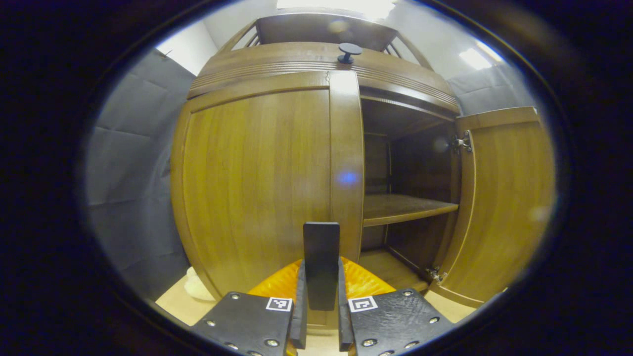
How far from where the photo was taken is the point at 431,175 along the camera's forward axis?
0.33 metres

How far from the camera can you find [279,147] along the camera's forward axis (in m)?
0.20

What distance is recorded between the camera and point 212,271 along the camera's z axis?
0.21m

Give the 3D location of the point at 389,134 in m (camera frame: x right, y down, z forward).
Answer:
(0.254, -0.179, 0.482)

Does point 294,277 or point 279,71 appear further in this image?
point 279,71

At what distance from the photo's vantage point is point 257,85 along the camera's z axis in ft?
0.62

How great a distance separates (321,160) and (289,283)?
160 millimetres

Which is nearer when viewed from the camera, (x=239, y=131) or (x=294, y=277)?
(x=294, y=277)

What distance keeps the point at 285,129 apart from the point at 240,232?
184mm

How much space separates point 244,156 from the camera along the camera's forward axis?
7.99 inches

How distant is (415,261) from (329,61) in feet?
1.97

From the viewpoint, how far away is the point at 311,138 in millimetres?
201

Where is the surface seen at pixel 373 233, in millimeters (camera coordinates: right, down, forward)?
(214, 228, 536)

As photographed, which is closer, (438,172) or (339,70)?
(339,70)

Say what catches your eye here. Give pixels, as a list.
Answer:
- round knob (349, 50)
- shelf (405, 207)

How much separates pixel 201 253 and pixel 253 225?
0.493 ft

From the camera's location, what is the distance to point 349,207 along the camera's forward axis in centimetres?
19.4

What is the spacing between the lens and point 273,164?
0.20 m
